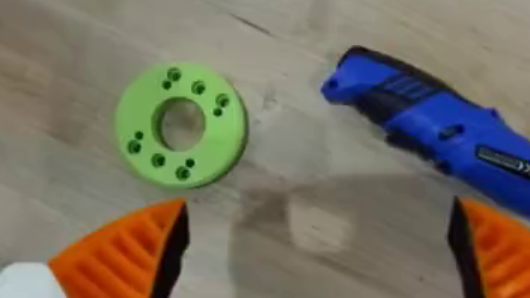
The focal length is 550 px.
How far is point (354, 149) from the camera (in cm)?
37.2
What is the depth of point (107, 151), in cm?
38.3
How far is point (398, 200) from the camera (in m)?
0.37
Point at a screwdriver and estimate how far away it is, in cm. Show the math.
Position in the image: (466, 143)
Endpoints: (455, 177), (493, 108)
Span in pixels = sqrt((493 - 455)^2 + (177 - 108)^2) = 79 px
Actual span: about 4.5 cm
Depth = focal length * actual span / span in pixels = 550 * 4.5 / 79 = 31.3 cm
